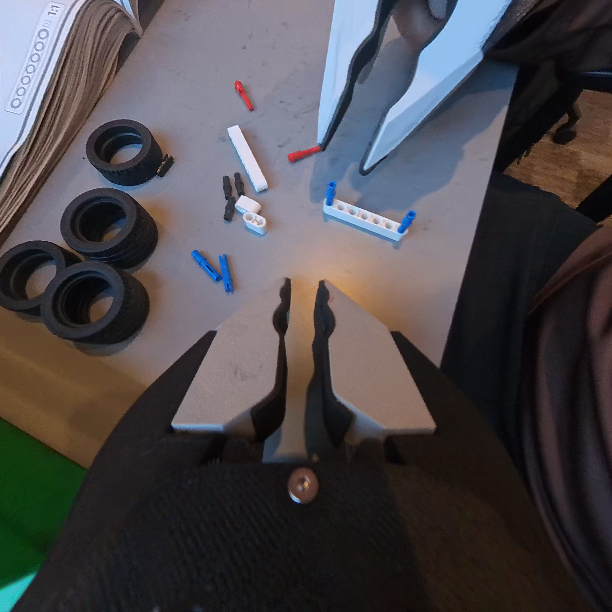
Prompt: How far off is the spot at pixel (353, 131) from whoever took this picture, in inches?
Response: The spot at pixel (353, 131) sits about 7.4 inches away.

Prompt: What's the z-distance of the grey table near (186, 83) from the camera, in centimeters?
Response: Estimated at 19.9 centimeters.

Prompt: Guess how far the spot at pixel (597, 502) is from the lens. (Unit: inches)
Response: I'd estimate 6.1 inches.

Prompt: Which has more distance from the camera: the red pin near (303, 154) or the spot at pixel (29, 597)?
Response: That's the red pin near (303, 154).

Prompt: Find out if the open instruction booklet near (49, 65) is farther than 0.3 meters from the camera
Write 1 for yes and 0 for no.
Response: 0

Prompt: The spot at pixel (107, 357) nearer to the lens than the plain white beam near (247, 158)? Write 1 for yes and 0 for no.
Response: 1

